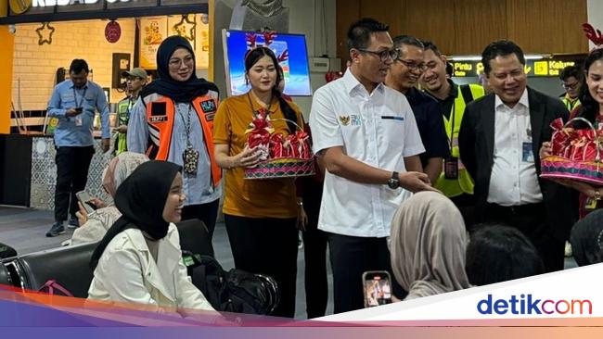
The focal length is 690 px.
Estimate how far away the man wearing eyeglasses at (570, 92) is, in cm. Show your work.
Edge pixels: (570, 65), (570, 111)
True span: about 36.2 cm
Span in pixels = 111 - 65 = 46 px
Depth = focal length * true span / span in pixels = 690 * 36.2 / 46 = 543.0 cm
